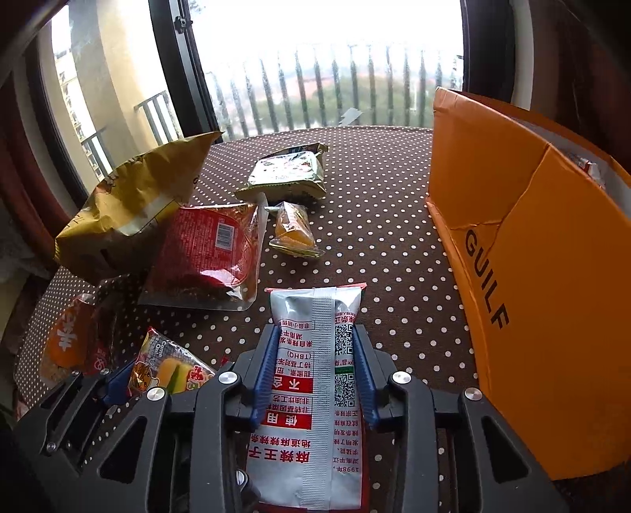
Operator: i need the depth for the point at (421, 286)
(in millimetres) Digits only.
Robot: 155
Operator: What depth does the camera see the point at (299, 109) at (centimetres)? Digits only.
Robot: 54.2
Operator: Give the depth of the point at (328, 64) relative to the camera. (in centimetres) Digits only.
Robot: 43.6
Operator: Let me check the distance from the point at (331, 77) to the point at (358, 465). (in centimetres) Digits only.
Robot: 68.8
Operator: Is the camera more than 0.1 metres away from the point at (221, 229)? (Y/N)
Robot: Y.
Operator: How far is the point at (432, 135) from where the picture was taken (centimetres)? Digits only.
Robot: 34.8
